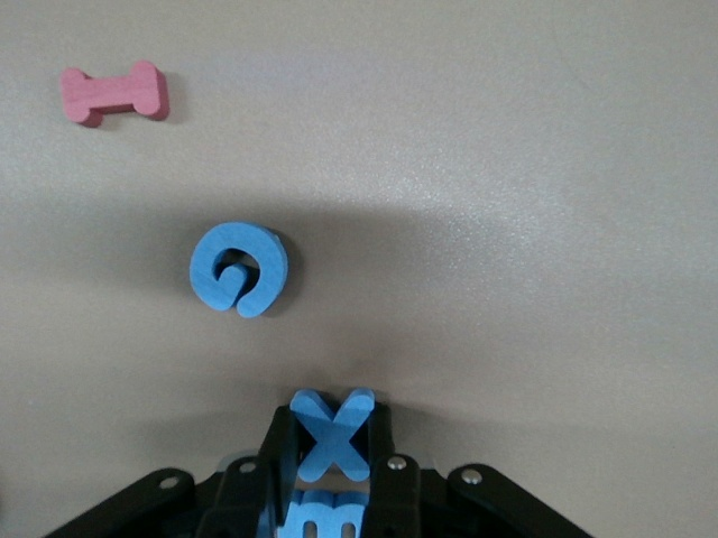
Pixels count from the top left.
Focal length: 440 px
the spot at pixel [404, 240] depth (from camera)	14.9 cm
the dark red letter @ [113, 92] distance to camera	13.9 cm
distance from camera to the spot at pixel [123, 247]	15.0 cm
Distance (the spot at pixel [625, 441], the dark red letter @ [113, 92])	21.2 cm
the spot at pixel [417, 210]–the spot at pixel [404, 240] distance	1.1 cm
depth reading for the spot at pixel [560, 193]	14.6 cm
